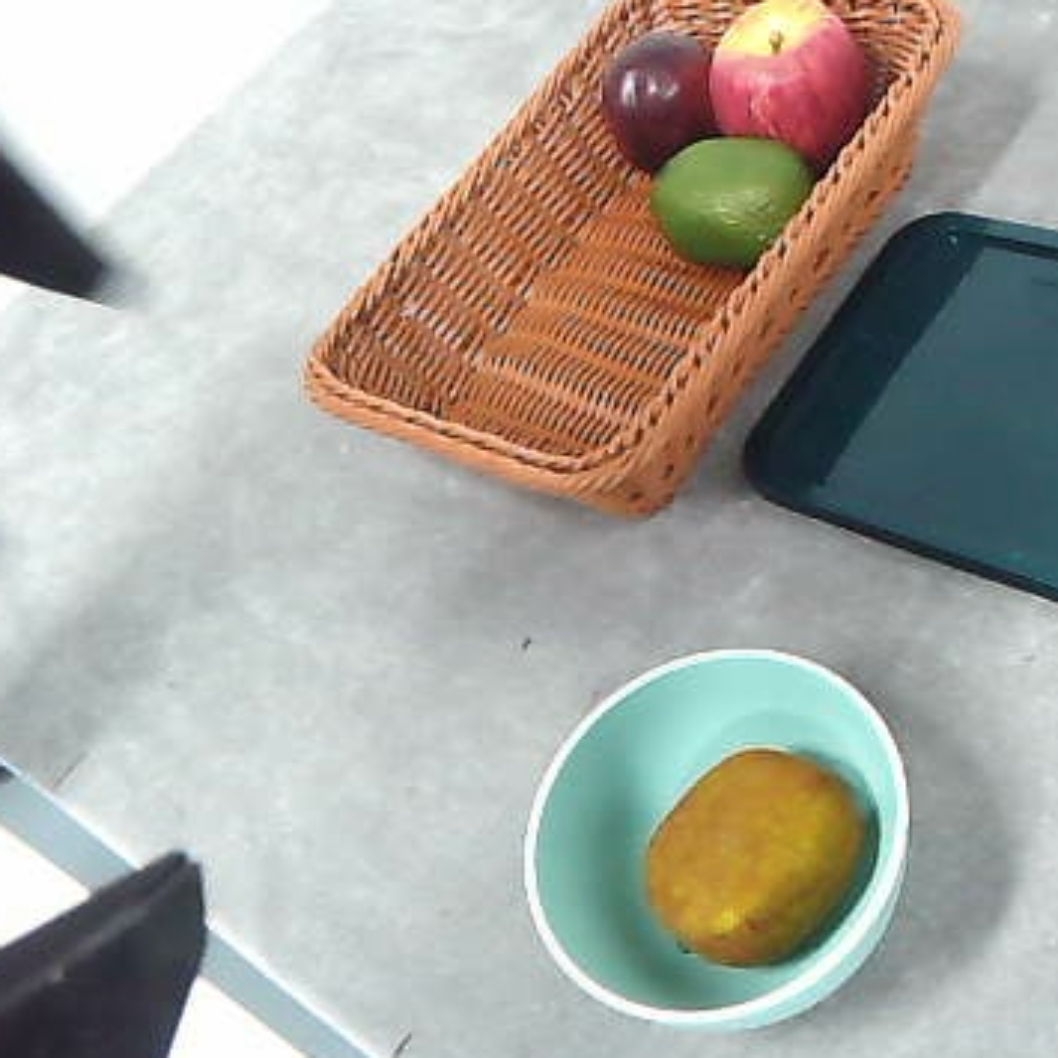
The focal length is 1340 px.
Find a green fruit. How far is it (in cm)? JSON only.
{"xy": [728, 198], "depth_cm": 56.2}
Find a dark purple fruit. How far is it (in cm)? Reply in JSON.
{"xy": [657, 108], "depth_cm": 61.1}
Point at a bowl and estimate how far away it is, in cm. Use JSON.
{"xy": [695, 707], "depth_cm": 44.9}
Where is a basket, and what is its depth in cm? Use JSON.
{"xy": [537, 341], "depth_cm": 62.2}
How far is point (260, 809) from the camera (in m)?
0.531
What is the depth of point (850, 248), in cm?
59.5
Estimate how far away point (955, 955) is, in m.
0.413
